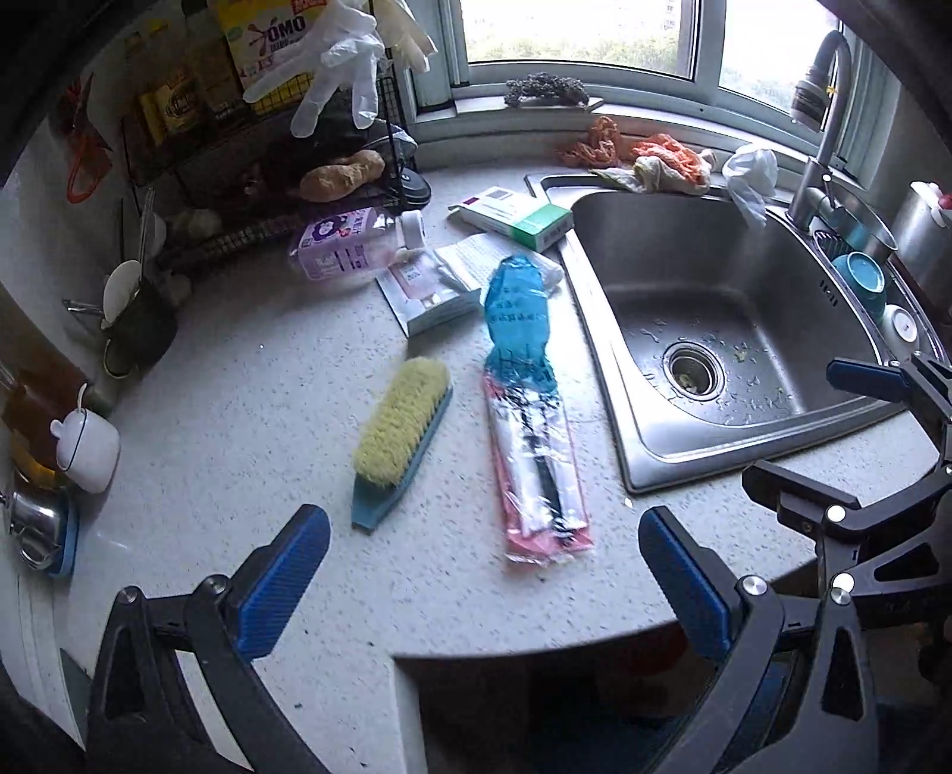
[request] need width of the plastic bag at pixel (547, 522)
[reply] 4.7 cm
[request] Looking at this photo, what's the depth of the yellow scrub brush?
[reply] 20.9 cm
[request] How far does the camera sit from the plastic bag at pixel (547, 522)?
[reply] 19.3 cm
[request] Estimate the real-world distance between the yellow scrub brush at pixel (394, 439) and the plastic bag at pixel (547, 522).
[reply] 10.0 cm
